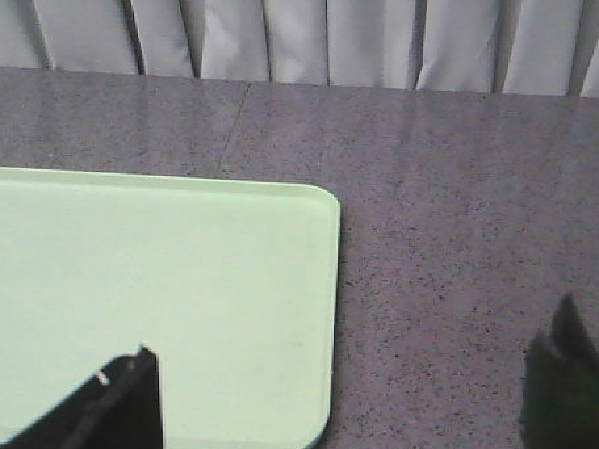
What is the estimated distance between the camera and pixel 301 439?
0.35 meters

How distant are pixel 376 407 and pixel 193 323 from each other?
0.13 m

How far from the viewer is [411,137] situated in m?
0.64

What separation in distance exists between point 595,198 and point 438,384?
26.8 centimetres

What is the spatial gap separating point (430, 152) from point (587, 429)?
54.4cm

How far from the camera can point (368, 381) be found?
38.5 centimetres

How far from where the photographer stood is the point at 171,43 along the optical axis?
751 millimetres

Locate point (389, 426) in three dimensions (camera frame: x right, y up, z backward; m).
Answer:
(0.050, -0.112, -0.358)

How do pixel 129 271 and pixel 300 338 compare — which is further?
pixel 129 271

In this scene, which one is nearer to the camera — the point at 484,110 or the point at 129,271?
the point at 129,271

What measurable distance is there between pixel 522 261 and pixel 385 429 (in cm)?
19.0

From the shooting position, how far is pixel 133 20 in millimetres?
750

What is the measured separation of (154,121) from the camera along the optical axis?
0.66m

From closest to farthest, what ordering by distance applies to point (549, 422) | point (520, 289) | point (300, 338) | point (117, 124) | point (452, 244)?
1. point (549, 422)
2. point (300, 338)
3. point (520, 289)
4. point (452, 244)
5. point (117, 124)

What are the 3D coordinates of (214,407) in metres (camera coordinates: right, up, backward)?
(-0.047, -0.103, -0.367)

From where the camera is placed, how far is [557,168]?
1.945 feet

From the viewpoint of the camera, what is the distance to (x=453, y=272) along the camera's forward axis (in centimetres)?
46.8

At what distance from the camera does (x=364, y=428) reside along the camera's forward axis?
358 mm

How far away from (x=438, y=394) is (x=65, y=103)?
0.51 meters

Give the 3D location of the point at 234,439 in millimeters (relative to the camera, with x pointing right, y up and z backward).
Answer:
(-35, -115, -350)

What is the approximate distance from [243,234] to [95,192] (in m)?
0.14

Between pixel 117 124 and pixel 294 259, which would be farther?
pixel 117 124

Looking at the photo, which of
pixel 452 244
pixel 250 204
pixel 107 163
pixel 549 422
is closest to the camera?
pixel 549 422
